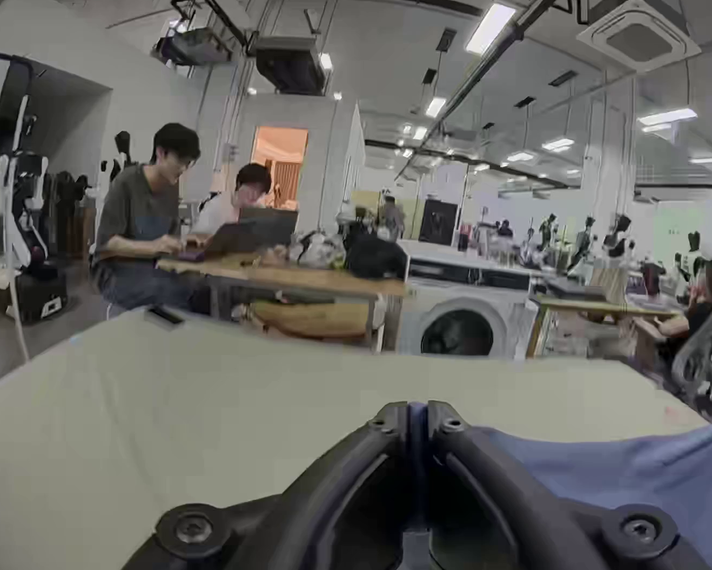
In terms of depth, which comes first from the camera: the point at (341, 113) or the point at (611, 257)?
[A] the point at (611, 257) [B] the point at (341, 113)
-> A
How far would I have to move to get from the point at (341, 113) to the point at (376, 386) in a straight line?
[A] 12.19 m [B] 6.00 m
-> B
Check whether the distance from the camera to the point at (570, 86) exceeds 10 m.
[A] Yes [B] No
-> B
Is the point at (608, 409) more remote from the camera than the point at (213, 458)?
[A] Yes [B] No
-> A
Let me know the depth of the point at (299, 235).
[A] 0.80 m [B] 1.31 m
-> B
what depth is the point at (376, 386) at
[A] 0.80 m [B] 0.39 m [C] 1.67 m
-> A
